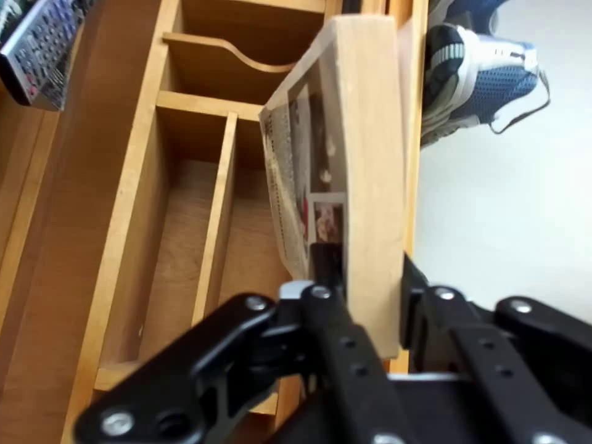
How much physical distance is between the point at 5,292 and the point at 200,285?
0.24 metres

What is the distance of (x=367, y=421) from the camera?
0.07 metres

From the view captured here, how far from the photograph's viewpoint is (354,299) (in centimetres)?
14.6

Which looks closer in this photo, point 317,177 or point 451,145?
point 317,177

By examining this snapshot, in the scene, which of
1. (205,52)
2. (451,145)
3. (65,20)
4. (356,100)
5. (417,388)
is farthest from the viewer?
(451,145)

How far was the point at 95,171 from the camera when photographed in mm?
555

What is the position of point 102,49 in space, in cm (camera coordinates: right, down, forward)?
(-26.3, -23.5, 60.1)

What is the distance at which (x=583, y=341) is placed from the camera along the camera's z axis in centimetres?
10.7

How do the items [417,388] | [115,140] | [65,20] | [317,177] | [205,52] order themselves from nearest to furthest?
[417,388] < [317,177] < [65,20] < [205,52] < [115,140]

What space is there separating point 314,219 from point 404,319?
6.2 centimetres

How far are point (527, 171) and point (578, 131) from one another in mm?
106

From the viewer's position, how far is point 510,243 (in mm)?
650

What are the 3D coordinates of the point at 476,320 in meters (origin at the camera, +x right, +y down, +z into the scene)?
(0.044, 0.024, 0.112)

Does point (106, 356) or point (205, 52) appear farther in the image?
point (205, 52)

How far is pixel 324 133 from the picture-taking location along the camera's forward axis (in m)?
0.16

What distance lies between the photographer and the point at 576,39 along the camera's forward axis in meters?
0.74

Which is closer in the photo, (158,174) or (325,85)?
(325,85)

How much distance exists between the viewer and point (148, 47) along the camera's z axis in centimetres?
60.8

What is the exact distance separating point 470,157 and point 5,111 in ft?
1.97

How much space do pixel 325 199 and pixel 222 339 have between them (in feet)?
0.26

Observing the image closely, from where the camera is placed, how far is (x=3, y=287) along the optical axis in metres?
0.48

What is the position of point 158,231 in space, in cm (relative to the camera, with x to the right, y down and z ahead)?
(-16.3, 1.1, 53.0)
